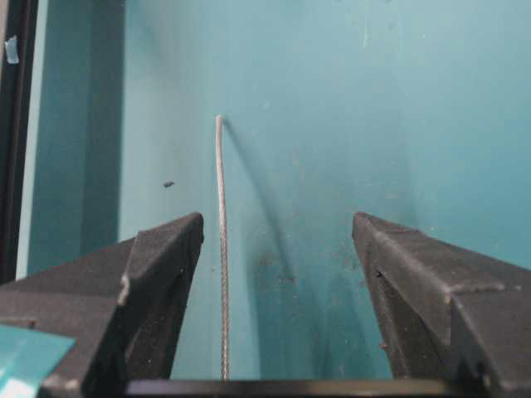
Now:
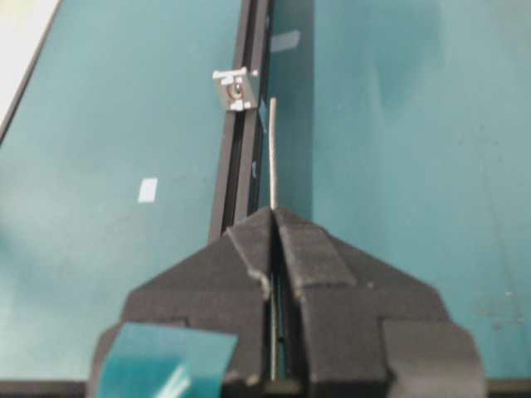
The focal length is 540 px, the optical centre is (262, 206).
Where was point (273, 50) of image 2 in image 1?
out of view
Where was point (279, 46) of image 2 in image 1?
out of view
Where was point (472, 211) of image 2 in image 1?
[349, 113]
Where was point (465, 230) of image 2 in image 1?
[337, 144]
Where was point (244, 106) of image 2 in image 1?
out of view
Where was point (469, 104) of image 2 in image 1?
out of view
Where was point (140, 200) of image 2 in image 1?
out of view
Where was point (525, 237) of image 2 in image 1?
[416, 154]
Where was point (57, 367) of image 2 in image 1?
out of view
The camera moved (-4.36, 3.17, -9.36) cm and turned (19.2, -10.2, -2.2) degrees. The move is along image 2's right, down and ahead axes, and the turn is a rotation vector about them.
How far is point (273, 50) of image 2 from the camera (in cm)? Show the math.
Match in image 1: out of view, so can't triangulate
Depth ≈ 40.1 cm
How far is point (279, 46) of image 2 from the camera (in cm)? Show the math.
Match in image 1: out of view, so can't triangulate
Depth ≈ 40.2 cm
